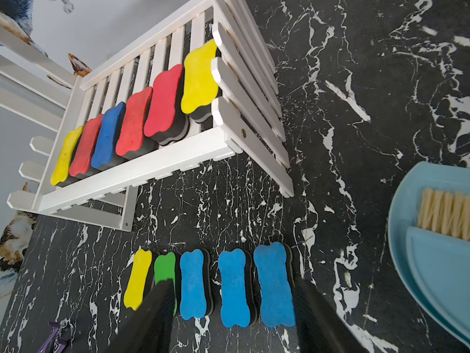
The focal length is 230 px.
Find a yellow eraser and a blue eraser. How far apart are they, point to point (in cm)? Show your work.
Yellow eraser: at (61, 172), depth ~ 27.2 cm
Blue eraser: at (270, 256), depth ~ 24.7 cm
Difference in the image plane ~ 25.5 cm
Depth difference = 27.2 - 24.7 = 2.5 cm
Straight-line distance = sqrt(difference in the image plane**2 + depth difference**2) = sqrt(25.5**2 + 2.5**2) = 25.6 cm
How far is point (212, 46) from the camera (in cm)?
21.0
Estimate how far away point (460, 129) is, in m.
0.22
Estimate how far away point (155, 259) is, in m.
0.34
